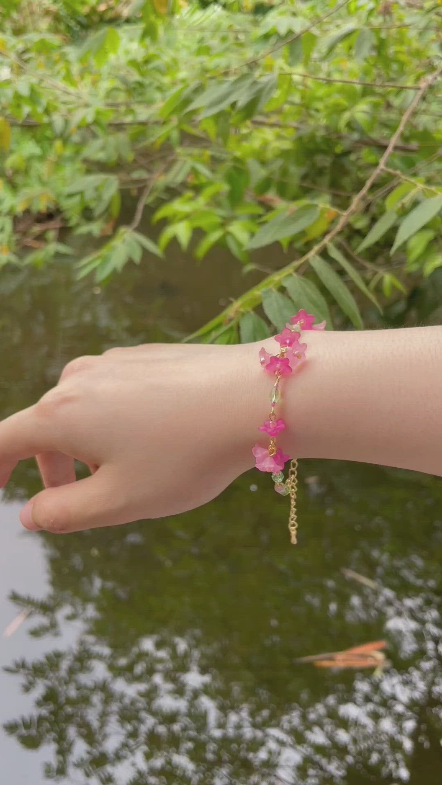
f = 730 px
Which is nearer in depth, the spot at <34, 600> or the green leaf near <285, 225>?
The green leaf near <285, 225> is nearer the lens.
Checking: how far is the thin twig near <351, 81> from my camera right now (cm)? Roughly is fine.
105 centimeters from the camera.
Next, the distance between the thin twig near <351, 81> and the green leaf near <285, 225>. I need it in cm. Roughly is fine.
The distance is about 33 centimeters.
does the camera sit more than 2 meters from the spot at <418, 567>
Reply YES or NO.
NO
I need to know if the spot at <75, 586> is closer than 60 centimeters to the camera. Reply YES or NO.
NO
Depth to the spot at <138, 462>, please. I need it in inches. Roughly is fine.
I'd say 29 inches.
